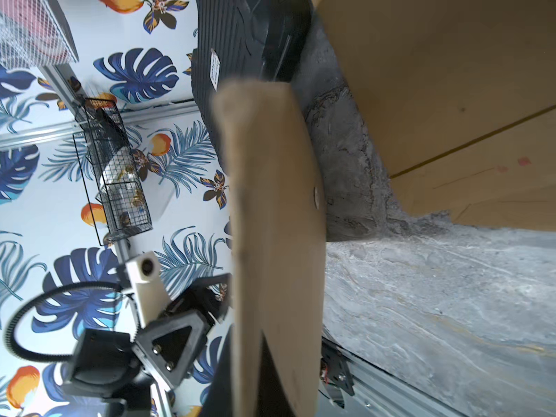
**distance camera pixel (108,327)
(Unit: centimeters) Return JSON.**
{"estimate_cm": 62.1}

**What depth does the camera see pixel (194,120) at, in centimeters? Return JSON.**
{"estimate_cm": 85.2}

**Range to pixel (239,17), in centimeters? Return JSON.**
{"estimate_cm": 29.6}

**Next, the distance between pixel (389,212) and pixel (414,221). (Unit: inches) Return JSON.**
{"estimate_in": 1.1}

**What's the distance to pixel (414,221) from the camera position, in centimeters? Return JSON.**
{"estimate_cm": 26.5}

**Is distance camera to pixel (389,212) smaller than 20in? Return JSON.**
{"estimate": true}

